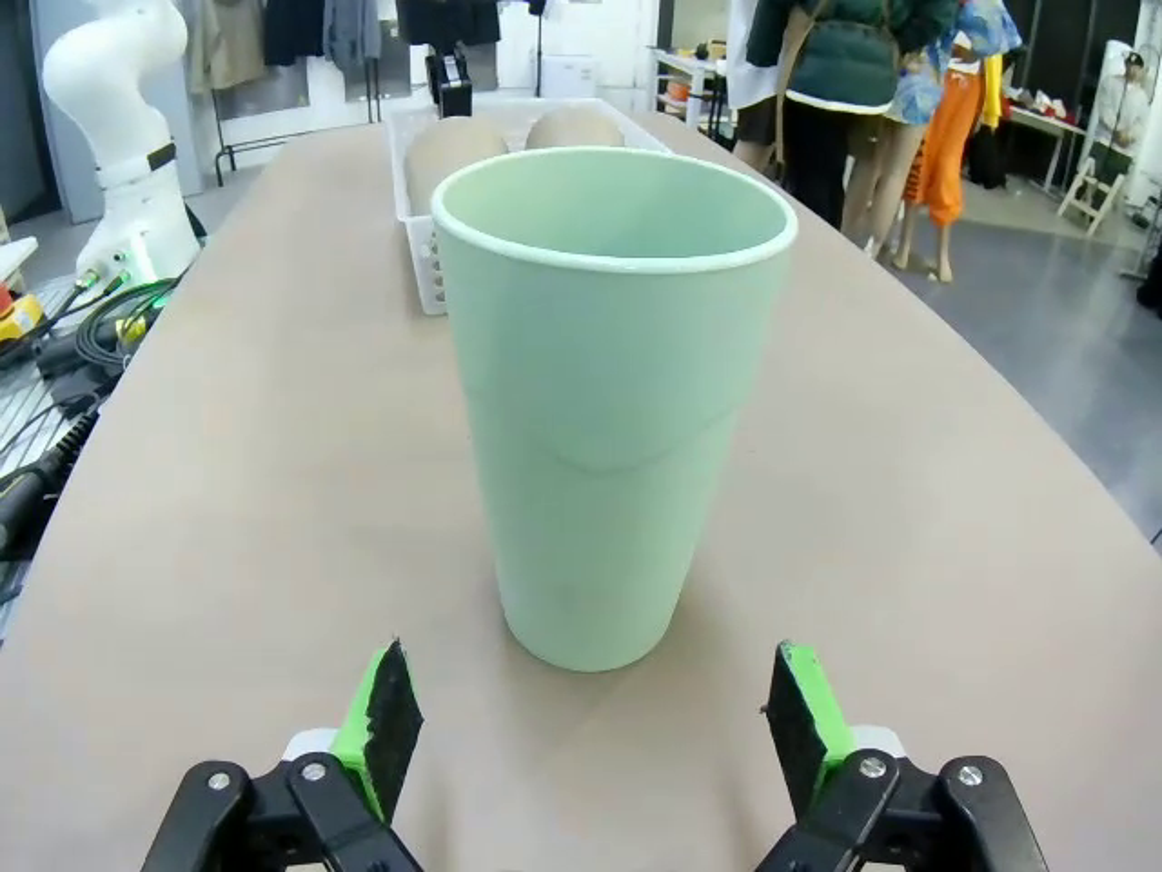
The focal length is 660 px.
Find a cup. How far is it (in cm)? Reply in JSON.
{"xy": [610, 398], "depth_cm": 14.1}
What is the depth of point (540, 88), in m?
3.427
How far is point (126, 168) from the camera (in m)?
0.633
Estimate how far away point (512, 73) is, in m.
3.406
